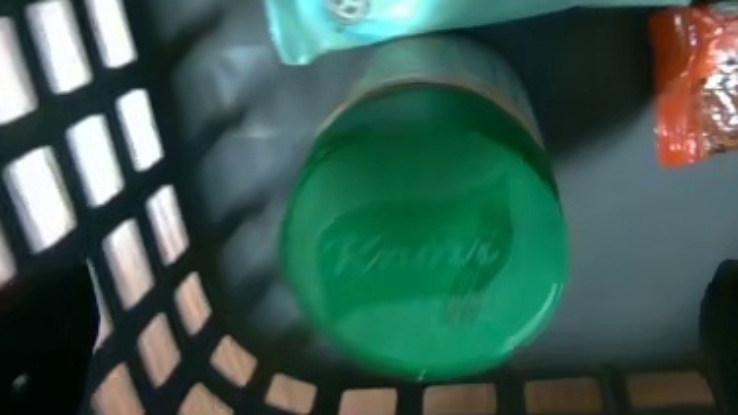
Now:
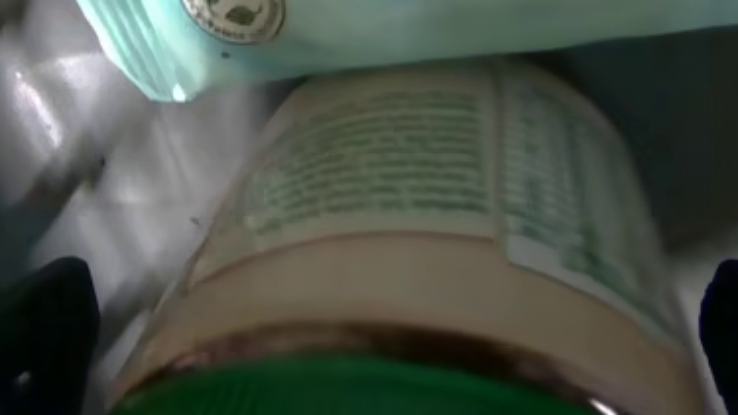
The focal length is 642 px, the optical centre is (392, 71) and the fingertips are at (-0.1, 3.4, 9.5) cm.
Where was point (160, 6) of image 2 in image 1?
[312, 8]
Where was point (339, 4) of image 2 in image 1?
[394, 4]
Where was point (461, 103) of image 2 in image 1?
[444, 45]
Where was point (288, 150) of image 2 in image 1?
[375, 64]
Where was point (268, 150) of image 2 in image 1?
[362, 71]
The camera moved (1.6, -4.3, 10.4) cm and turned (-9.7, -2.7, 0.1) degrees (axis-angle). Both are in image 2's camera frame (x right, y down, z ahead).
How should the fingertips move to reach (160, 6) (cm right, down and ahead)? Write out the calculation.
Same point in image 1: (312, 8)
Lens distortion: small
With the camera's turn undone = (312, 8) rotated by (9.7, 2.7, -0.1) degrees = (340, -104)
Parallax in x = 340 - 160 = 180 px
Pixels from centre = 340 - 392 = -52 px
Depth = (focal length * move right - pixels from centre * move ahead) / parallax = (642 * 1.6 - (-52) * 10.4) / 180 = (1027.2 - (-540.8)) / 180 = 1568 / 180 = 8.7 cm
Right of the camera = (x - centre x) * depth / focal length = (160 - 392) * 8.7 / 642 = -3.1 cm
Down from the camera = (y - centre y) * depth / focal length = (6 - 71) * 8.7 / 642 = -0.9 cm
From the fingertips = (right, down, depth) - fingertips = (-3.1, -0.9, 8.7) - (-0.1, 3.4, 9.5) = (-3.0, -4.3, -0.8) cm
Between the fingers? no
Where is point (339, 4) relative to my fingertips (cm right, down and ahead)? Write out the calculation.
Same point in image 1: (394, 4)
Lens distortion: small
With the camera's turn undone = (394, 4) rotated by (9.7, 2.7, -0.1) degrees = (425, -109)
Parallax in y = -109 - 4 = -113 px
Pixels from centre = -109 - 71 = -180 px
Depth = (focal length * move down - pixels from centre * move ahead) / parallax = (642 * (-4.3) - (-180) * 10.4) / (-113) = (-2760.6 - (-1872)) / (-113) = -888.6 / (-113) = 7.9 cm
Right of the camera = (x - centre x) * depth / focal length = (339 - 392) * 7.9 / 642 = -0.7 cm
Down from the camera = (y - centre y) * depth / focal length = (4 - 71) * 7.9 / 642 = -0.8 cm
From the fingertips = (right, down, depth) - fingertips = (-0.7, -0.8, 7.9) - (-0.1, 3.4, 9.5) = (-0.6, -4.2, -1.6) cm
Between the fingers? no
